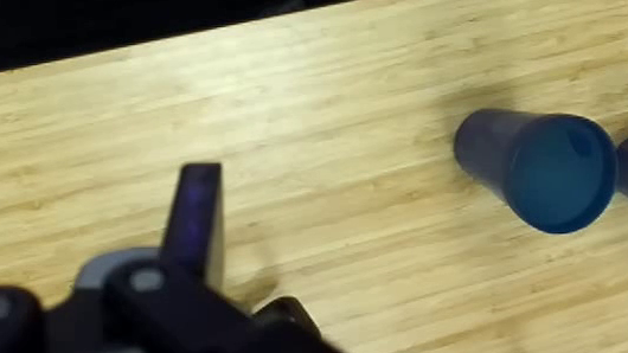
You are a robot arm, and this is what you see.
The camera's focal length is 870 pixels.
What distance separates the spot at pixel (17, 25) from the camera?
Roughly 1392 millimetres
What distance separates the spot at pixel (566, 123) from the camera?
Roughly 608 millimetres
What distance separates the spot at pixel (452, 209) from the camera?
Roughly 724 millimetres
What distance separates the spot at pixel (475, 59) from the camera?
Roughly 701 millimetres
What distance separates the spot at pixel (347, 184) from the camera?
Roughly 695 millimetres
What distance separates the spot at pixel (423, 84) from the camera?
Roughly 694 millimetres
